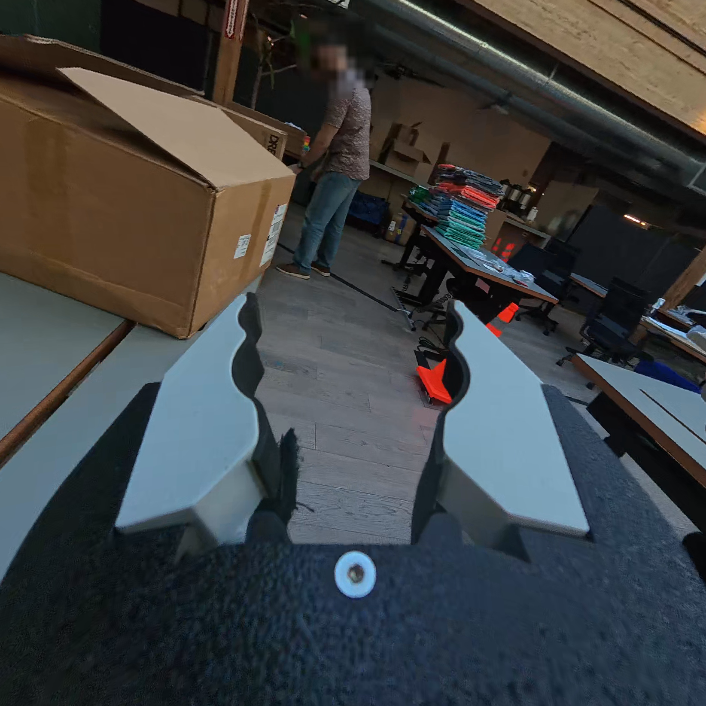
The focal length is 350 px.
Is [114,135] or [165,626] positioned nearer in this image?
[165,626]

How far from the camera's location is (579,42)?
3.79 m

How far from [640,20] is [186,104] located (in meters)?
5.75

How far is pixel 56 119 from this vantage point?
0.43m

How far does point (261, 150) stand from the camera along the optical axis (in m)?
0.77

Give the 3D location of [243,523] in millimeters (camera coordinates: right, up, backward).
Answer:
(-22, -34, -72)

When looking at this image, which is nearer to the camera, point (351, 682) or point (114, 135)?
point (351, 682)

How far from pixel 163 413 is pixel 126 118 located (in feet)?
1.75

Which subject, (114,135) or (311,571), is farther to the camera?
(114,135)

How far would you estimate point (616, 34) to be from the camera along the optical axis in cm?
376.4

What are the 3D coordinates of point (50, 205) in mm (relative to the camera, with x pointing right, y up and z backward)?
(-436, 215, -484)

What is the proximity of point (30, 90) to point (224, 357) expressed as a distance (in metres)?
0.72

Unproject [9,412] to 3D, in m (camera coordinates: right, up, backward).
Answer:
(-0.373, -0.062, -0.378)

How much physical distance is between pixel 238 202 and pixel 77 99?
348mm

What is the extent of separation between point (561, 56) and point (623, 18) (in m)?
0.67

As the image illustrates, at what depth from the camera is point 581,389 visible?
132.22 inches

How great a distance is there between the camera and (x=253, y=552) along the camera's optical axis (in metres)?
0.05

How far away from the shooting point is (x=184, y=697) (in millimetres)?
42

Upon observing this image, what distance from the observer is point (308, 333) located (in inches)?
91.22

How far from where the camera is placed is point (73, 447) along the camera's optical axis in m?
0.38

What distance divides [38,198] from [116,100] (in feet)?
0.59
